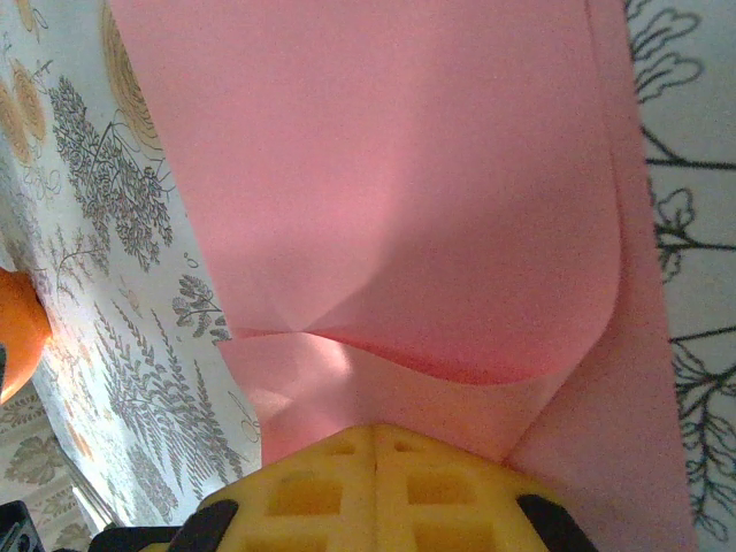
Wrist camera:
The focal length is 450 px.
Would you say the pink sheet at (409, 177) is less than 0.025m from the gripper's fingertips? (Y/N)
N.

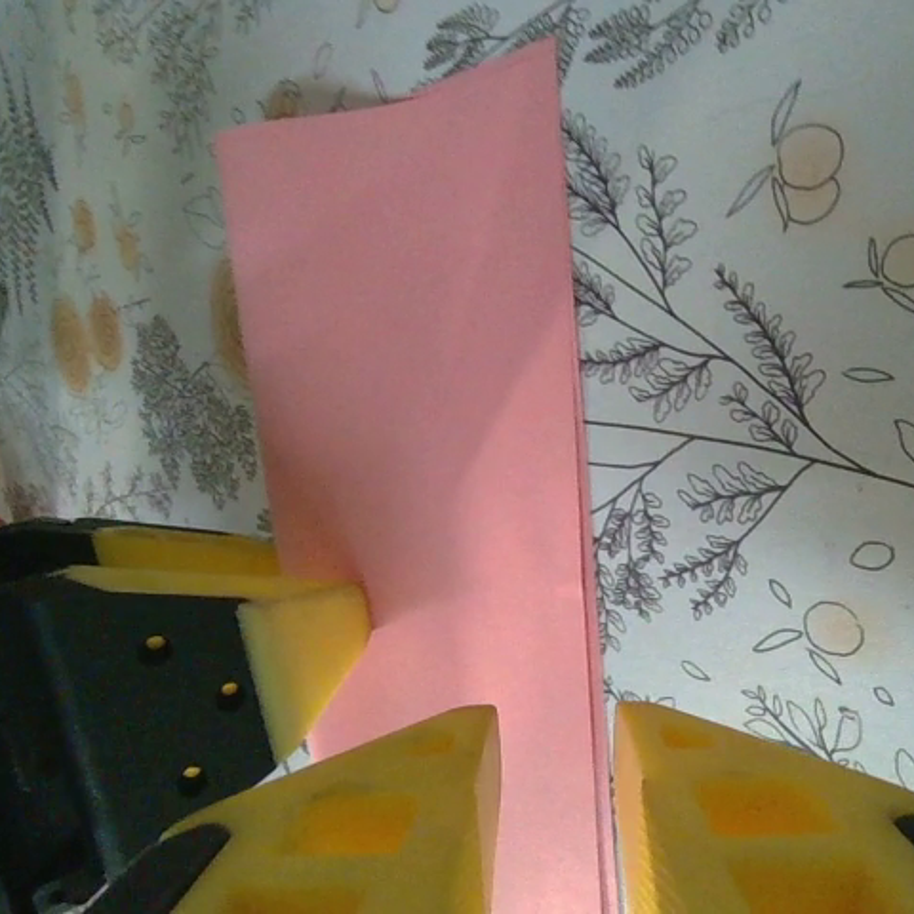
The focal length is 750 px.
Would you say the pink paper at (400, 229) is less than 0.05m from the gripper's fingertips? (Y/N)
N.

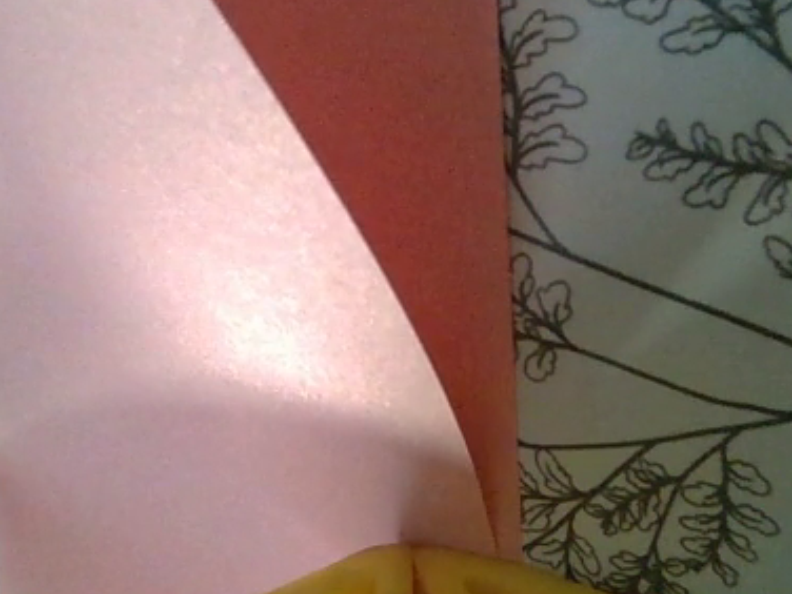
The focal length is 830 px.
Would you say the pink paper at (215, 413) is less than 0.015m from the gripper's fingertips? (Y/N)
N.

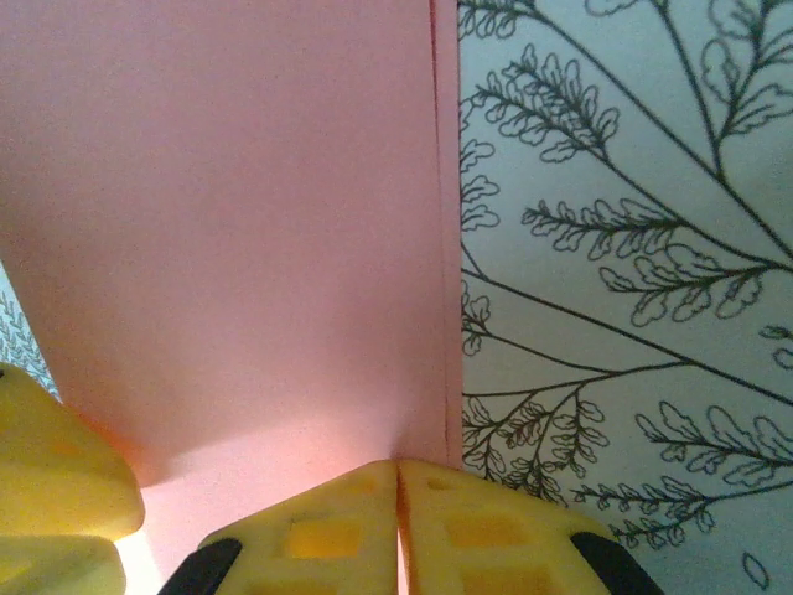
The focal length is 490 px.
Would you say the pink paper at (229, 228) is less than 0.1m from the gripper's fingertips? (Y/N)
Y.

